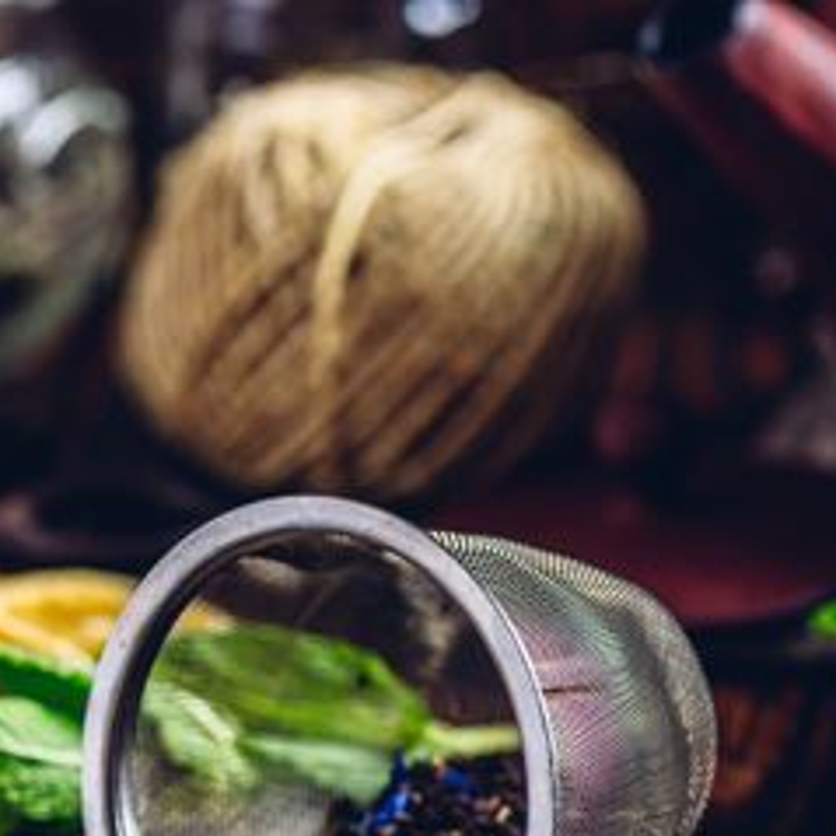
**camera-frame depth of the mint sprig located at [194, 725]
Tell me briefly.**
Close to 479 mm.

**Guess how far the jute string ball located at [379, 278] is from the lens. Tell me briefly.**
Somewhere near 545 mm.

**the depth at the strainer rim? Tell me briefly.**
Maybe 459 mm.

